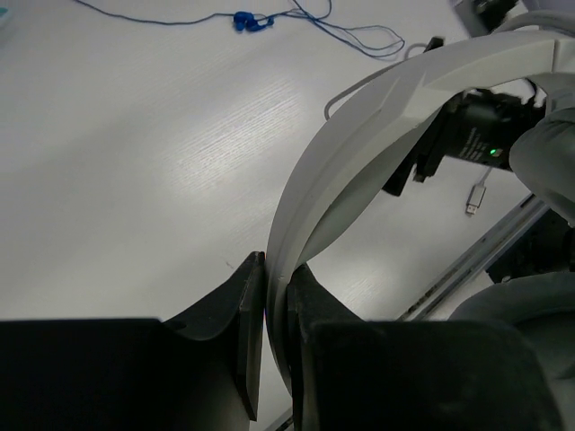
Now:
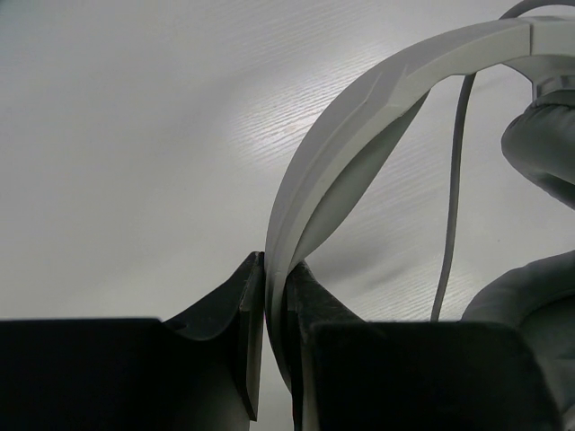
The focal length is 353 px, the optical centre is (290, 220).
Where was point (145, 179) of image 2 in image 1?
[110, 239]
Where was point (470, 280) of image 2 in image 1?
[369, 269]
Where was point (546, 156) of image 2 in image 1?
moved
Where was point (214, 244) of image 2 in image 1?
[176, 280]
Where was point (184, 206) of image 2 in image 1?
[146, 255]
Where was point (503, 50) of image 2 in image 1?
moved
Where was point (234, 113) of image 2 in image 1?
[175, 176]
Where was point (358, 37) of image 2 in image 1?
[259, 107]
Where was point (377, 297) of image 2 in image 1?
hidden
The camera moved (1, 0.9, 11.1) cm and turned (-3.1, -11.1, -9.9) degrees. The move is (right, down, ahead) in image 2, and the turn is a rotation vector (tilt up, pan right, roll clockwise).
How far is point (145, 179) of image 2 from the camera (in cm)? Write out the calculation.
Same point in image 1: (110, 239)
Lens distortion: small
With the camera's turn undone = (110, 239) rotated by (3.1, 11.1, 9.9) degrees = (190, 196)
Shift in x = 190 - 145 = 45 px
Pixels from centre = 190 - 290 = -100 px
Depth = (focal length × move right - pixels from centre × move ahead) / shift = (353 × 1 - (-100) × 11.1) / 45 = (353 - (-1110)) / 45 = 1463 / 45 = 32.5 cm
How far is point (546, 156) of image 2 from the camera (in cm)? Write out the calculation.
Same point in image 1: it moved, so can't triangulate
Estimated depth ≈ 12.2 cm
